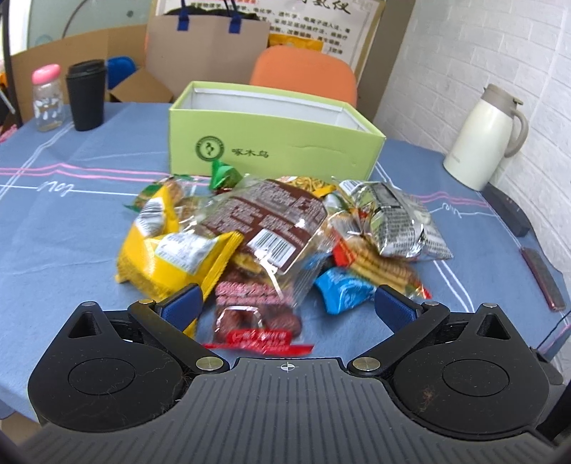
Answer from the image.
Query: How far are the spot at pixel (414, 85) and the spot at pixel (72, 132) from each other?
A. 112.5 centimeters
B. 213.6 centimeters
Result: A
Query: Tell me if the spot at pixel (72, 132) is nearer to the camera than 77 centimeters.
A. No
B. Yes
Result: B
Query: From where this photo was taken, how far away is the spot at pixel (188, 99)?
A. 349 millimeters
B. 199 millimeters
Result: A
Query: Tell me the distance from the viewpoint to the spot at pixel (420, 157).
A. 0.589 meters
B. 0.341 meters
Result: A
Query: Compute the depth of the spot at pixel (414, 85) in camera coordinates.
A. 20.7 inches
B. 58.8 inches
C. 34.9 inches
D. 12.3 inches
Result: C
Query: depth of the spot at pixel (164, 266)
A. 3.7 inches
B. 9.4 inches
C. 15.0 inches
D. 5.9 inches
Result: D
